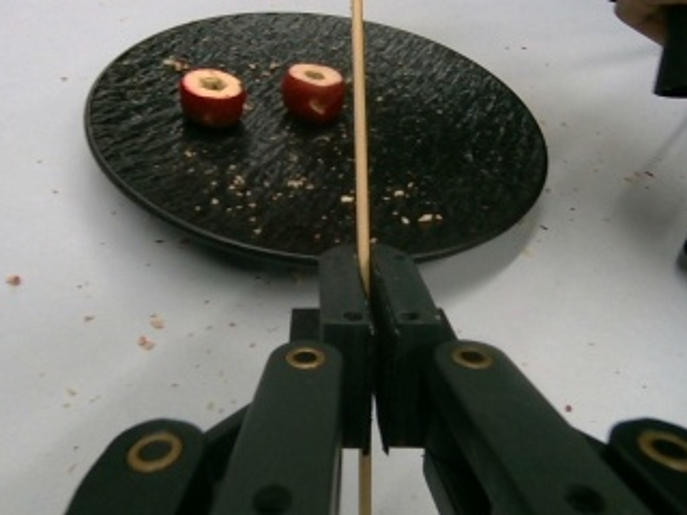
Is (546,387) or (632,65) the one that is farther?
(632,65)

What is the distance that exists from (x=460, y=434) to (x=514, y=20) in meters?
0.419

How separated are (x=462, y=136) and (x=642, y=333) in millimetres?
116

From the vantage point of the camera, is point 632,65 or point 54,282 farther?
point 632,65

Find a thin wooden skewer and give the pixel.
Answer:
[357,129]

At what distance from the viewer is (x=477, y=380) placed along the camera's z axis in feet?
0.217

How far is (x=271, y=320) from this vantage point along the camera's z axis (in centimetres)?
15.9

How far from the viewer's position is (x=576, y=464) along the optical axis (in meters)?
0.051

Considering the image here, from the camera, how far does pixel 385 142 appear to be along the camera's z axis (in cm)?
22.7

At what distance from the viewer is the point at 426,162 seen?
21.8 centimetres

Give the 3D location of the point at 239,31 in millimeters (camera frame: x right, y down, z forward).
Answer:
(-61, -133, 269)

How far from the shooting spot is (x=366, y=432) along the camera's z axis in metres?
0.081

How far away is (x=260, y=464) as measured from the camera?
0.167ft

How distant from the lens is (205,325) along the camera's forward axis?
0.502ft

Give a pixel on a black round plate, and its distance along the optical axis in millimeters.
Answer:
[460, 140], 232 millimeters

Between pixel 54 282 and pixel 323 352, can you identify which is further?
pixel 54 282

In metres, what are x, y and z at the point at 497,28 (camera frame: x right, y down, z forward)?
(0.122, -0.182, 0.378)

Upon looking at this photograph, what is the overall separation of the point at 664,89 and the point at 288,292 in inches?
6.22

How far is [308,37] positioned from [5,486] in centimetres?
26.2
